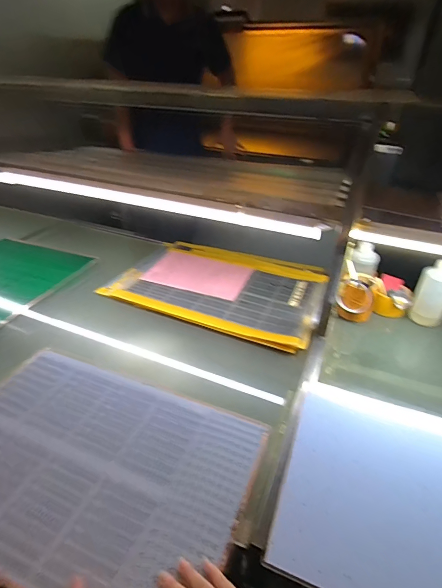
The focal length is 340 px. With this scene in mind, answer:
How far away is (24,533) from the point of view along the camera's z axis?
45.9 centimetres

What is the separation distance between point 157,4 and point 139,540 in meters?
1.702

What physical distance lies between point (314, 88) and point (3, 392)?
1.974 meters

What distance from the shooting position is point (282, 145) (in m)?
1.637

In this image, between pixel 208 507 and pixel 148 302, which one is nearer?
pixel 208 507

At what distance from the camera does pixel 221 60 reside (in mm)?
1545

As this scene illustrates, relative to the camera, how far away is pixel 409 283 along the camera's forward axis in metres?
0.909

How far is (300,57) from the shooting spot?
1775 mm

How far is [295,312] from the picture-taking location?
90.6 centimetres

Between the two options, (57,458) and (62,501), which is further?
(57,458)

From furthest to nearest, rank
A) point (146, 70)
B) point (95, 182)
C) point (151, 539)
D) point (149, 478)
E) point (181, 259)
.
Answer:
point (146, 70), point (95, 182), point (181, 259), point (149, 478), point (151, 539)

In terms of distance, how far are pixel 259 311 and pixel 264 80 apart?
5.583 feet

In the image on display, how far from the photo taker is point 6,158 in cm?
112.7

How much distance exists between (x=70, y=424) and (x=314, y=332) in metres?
0.563

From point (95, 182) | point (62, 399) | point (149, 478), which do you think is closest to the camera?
point (149, 478)

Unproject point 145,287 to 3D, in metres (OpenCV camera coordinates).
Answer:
(-0.217, -0.018, 0.979)

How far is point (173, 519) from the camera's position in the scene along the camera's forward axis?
484 mm

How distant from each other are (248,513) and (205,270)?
686mm

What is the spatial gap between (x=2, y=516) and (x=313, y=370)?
608mm

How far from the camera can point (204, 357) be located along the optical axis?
3.468 feet

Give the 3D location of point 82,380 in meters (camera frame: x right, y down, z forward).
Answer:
(-0.282, 0.176, 0.695)

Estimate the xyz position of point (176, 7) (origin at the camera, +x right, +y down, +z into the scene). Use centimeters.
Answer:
(-17.0, -110.2, 131.3)

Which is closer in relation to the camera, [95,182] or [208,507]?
[208,507]
